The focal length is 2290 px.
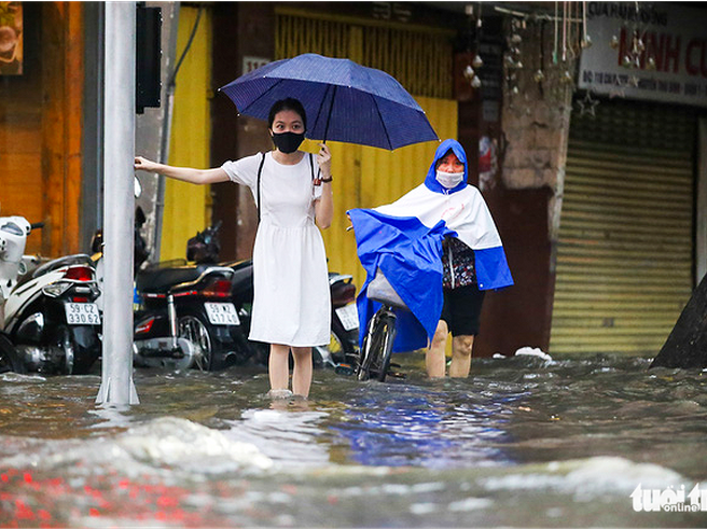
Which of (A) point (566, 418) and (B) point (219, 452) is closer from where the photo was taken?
(B) point (219, 452)

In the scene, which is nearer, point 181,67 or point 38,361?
point 38,361

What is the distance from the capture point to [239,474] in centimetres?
854

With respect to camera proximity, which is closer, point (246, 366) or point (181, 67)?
point (246, 366)

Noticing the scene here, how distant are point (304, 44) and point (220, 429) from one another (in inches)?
537

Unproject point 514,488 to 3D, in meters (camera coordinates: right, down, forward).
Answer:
(0.58, 0.81, 8.28)

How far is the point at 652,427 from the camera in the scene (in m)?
11.3

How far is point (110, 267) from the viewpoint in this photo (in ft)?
39.4

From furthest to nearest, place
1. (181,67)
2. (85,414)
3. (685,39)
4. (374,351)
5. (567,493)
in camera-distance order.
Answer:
(685,39) > (181,67) > (374,351) > (85,414) > (567,493)

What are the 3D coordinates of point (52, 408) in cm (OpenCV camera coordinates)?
(-163, 78, 1237)

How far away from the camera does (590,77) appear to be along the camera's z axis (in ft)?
83.3

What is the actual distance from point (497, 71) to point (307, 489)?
17.8 m

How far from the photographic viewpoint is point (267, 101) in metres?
14.3

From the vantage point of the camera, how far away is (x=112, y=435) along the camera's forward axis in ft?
32.8

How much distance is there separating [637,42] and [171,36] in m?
5.64

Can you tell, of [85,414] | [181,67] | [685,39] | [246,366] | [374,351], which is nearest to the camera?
[85,414]

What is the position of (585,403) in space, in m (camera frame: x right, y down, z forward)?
(1.39, 0.83, 13.67)

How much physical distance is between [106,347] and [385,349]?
4.10 meters

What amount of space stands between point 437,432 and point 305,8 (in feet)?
42.3

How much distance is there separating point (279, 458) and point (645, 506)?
1.82m

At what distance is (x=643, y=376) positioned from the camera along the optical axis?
17125 millimetres

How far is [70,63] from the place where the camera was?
21945 millimetres

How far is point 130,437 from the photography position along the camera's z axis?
945 cm
